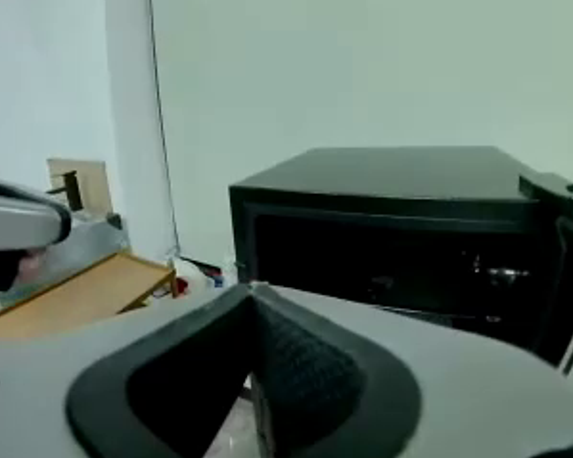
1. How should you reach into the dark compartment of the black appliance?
Slowly, without bumping its edges or door
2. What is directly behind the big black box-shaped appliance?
A pale green wall
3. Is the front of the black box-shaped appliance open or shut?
Open
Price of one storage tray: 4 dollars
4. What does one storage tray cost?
One storage tray costs 4 dollars.
5. For this image, is the camera closer to pixel (x=85, y=194) or not, when compared with the fridge at (x=399, y=219)?
No.
6. Tell me the distance from the camera to pixel (x=100, y=83).
Around 867 millimetres.
